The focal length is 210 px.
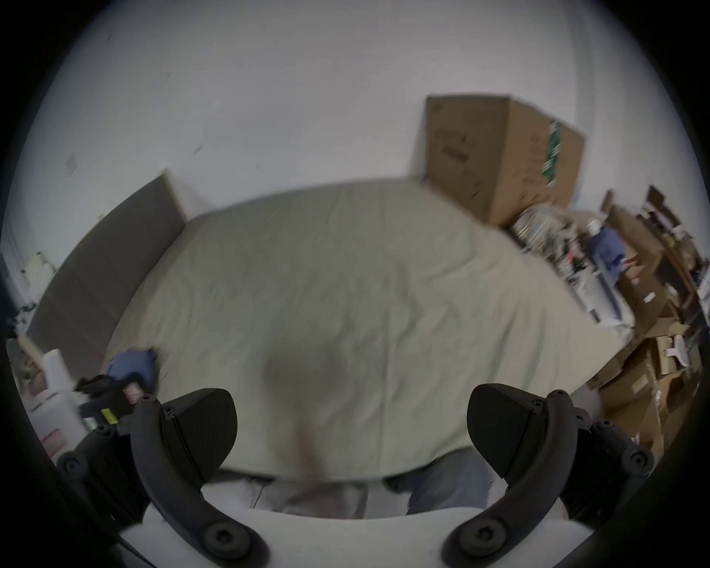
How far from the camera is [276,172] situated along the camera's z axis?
1010 mm

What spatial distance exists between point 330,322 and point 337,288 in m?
0.091

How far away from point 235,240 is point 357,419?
697 millimetres

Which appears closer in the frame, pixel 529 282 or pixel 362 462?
pixel 362 462

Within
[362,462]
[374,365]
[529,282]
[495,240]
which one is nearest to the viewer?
[362,462]

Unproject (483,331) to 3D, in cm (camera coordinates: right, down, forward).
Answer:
(26.3, 9.6, 37.2)

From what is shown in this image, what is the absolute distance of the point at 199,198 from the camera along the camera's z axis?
3.325 feet

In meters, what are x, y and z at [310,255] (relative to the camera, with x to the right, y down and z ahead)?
(-0.124, -0.080, 0.571)

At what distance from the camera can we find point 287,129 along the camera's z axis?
84.7 cm

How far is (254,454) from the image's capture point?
0.814 feet

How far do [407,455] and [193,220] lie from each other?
133.4 centimetres

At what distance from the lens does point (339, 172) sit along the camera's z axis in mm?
1057

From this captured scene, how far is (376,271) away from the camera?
1.671 feet

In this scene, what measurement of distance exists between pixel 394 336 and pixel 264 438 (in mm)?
302

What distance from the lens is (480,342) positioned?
35.7cm

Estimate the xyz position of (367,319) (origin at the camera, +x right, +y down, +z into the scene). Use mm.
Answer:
(25, 71, 419)

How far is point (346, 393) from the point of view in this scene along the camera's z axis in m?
0.322

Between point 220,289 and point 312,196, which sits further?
point 312,196

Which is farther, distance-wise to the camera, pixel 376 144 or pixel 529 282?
pixel 376 144

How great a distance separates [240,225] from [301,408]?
74.5 cm

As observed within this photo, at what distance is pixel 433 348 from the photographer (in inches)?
14.24

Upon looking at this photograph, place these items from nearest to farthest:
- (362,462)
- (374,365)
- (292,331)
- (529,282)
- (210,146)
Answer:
(362,462) → (374,365) → (292,331) → (529,282) → (210,146)

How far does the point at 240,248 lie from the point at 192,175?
33.14 inches
